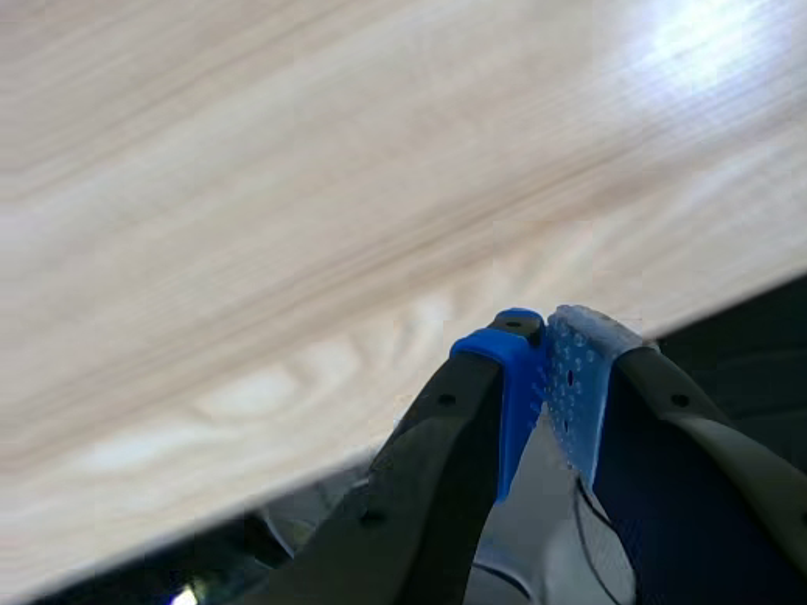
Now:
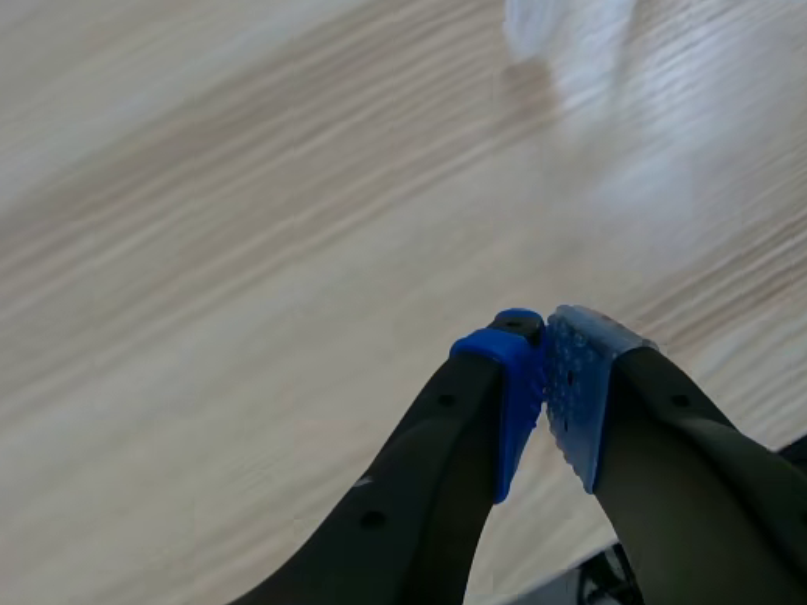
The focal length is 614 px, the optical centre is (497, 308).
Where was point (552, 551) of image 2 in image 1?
hidden
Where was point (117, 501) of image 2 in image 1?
[112, 289]
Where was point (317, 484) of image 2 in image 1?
[301, 285]
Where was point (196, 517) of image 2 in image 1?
[185, 308]
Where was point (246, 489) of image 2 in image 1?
[233, 285]
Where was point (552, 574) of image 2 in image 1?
hidden
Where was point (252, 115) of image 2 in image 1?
out of view
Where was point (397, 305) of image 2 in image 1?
[392, 112]
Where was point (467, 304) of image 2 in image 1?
[464, 114]
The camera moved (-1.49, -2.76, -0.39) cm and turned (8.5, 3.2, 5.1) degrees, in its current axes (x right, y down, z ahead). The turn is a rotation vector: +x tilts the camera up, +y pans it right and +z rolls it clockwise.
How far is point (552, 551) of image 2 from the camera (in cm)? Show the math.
In image 1: hidden, so can't triangulate
Depth by eye: about 17.2 cm
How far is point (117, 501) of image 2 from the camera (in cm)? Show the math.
In image 1: (112, 289)
Lens distortion: small
Corrected for the turn = (112, 289) rotated by (-8.5, -3.2, -5.1) degrees = (62, 419)
Shift in y = 419 - 501 = -82 px
Pixels from centre = 419 - 308 = 111 px
Depth = (focal length * move down - pixels from centre * move ahead) / shift = (614 * (-2.76) - 111 * (-0.39)) / (-82) = (-1694.64 - (-43.29)) / (-82) = -1651.35 / (-82) = 20.1 cm
